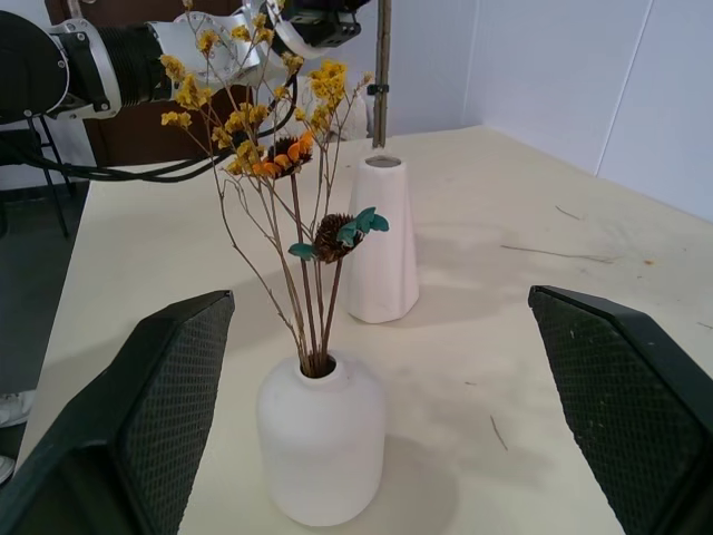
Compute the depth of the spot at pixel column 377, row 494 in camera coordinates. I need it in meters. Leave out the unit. 0.270
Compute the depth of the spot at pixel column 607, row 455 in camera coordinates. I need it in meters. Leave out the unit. 0.074
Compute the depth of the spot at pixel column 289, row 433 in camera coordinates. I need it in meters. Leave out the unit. 0.216
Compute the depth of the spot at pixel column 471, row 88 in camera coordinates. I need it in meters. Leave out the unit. 1.042
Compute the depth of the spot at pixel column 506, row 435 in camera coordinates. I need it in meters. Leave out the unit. 0.316
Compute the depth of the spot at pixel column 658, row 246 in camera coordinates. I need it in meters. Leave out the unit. 0.555
